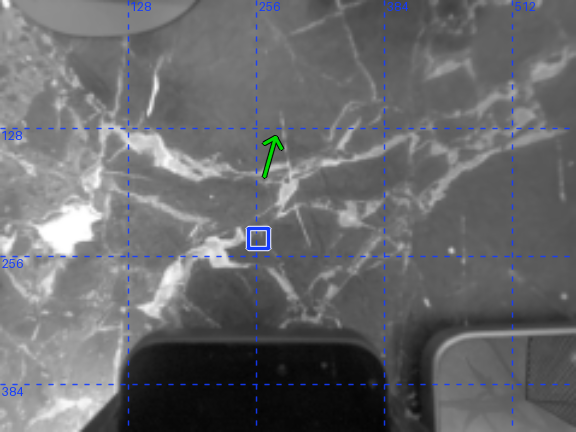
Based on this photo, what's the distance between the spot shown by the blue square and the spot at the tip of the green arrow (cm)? 3.3
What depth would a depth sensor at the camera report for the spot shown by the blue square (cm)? 9.9
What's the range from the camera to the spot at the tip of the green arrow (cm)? 10.2
